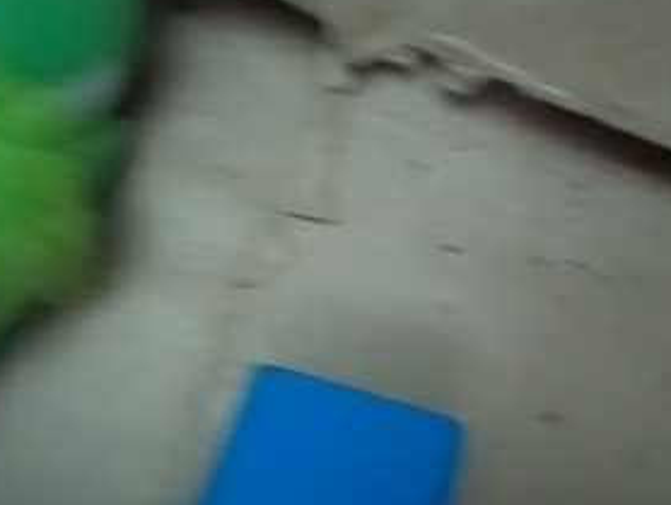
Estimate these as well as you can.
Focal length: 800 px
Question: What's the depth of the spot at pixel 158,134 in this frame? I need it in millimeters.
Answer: I'd say 146 millimeters.

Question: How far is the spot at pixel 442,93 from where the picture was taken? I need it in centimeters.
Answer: 14.6 centimeters, roughly.

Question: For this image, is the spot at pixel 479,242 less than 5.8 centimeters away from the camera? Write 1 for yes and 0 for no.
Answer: 0

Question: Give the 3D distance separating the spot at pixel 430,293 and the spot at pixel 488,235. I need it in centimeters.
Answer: Straight line: 1.4 centimeters.

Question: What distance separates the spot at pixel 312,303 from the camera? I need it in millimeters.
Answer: 136 millimeters.

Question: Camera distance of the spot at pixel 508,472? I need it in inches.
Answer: Estimated at 5.1 inches.

